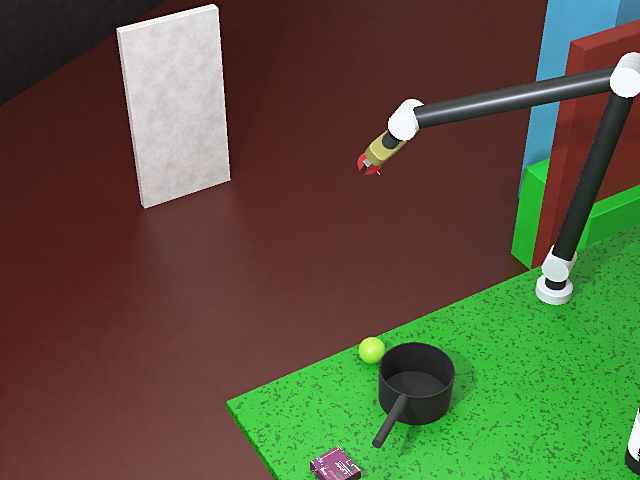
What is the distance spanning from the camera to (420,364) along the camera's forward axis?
7.630 ft

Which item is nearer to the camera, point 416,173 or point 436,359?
point 436,359

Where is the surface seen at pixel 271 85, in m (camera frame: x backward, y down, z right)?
(-4.938, -0.768, -0.241)

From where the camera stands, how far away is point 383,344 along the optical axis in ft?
7.713

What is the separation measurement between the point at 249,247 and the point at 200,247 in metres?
0.195

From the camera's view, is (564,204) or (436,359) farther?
(564,204)

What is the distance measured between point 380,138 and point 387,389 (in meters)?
0.634

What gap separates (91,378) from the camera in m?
3.407

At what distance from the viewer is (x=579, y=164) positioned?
3.310 meters

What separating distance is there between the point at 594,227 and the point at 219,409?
1436 millimetres

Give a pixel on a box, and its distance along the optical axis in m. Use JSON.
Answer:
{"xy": [335, 466], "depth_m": 2.096}

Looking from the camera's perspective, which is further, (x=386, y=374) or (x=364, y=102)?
(x=364, y=102)

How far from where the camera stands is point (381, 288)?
3765 millimetres

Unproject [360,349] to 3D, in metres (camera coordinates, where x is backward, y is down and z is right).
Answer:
(-2.345, 0.259, 0.096)

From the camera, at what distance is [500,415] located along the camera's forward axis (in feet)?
7.354

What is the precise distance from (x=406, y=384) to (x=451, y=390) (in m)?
0.131

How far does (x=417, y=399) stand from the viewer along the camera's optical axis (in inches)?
85.09

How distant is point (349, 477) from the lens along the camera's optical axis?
2.076 metres
